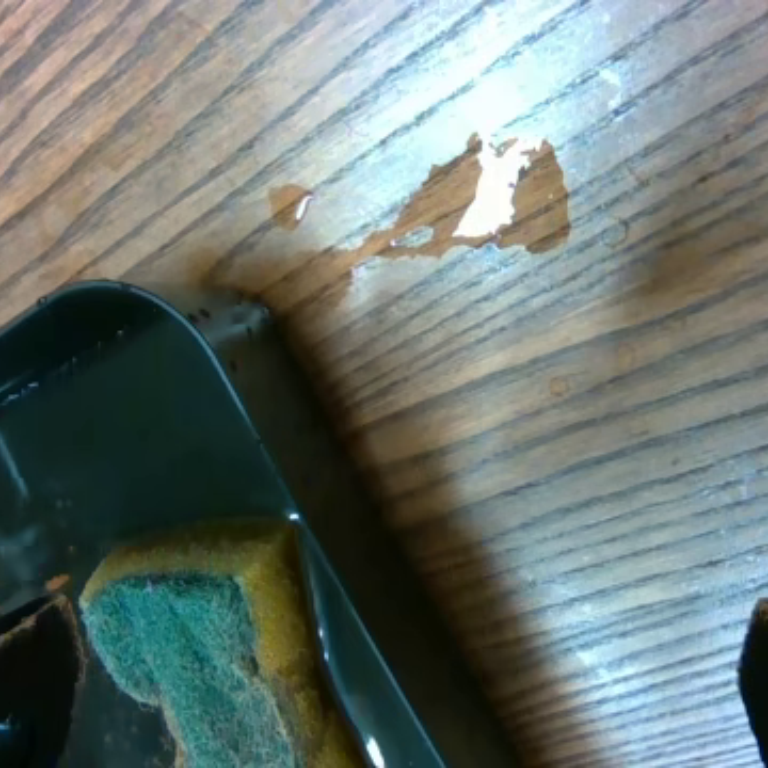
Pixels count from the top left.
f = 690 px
The forward distance from the fingertips along the approach axis to the sponge is 51 millimetres.
For the fingertips to be even with the black tray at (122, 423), the arm must advance 89 millimetres.
The left-right offset of the sponge with respect to the end effector is 49 millimetres to the left.
